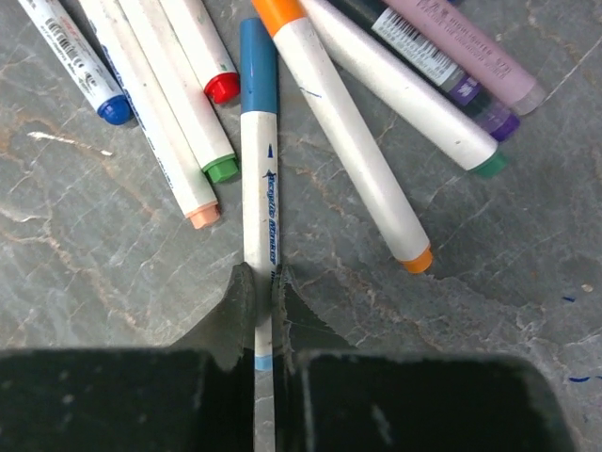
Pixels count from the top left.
Estimate the real-world distance between the spot at [545, 400] and the spot at [595, 117]. No need to be exact. Write numbers in words.
Fifteen centimetres.
is the spot at [75, 315] closer than 24 centimetres to the camera
Yep.
camera to the spot at [200, 274] distance pls
No need to be exact. Write numbers in words.
Fifteen centimetres.
closer to camera: the spot at [221, 190] or the spot at [545, 400]?
The spot at [545, 400].
Give me the range from the camera to the spot at [595, 427]. No need to be exact. Write numbers in words.
Sixteen centimetres.
How far is the spot at [109, 255] from me, looking through this camera? No need to be exact. Write numbers in words.
Fifteen centimetres.
